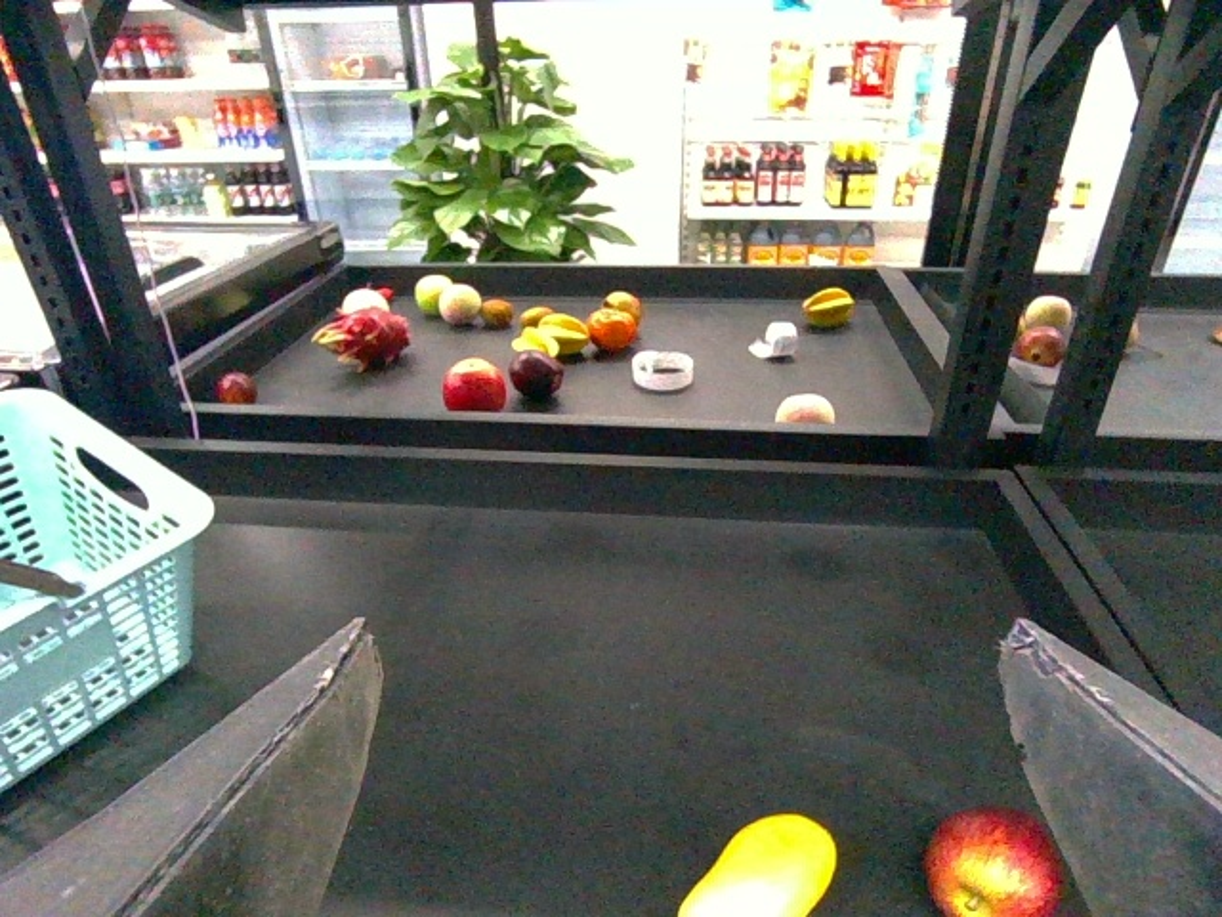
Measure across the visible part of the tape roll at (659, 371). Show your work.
True size ≈ 9.5 cm
Opposite edges: (632, 371), (692, 371)
Size in pixels = 692 − 632 = 60 px
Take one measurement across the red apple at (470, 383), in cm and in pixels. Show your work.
True size ≈ 8.8 cm
Opposite edges: (443, 383), (505, 383)
Size in pixels = 505 − 443 = 62 px
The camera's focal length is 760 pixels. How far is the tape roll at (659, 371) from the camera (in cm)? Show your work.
Depth = focal length × true size / size in pixels = 760 × 9.5 / 60 = 120.3 cm
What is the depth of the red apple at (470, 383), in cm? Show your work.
Depth = focal length × true size / size in pixels = 760 × 8.8 / 62 = 107.9 cm
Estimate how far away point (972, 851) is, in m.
0.474
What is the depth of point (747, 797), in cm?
58.4
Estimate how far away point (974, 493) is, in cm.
85.3
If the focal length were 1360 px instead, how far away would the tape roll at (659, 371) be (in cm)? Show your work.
Depth = focal length × true size / size in pixels = 1360 × 9.5 / 60 = 215.3 cm
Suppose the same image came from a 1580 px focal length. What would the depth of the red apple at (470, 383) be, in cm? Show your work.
Depth = focal length × true size / size in pixels = 1580 × 8.8 / 62 = 224.3 cm
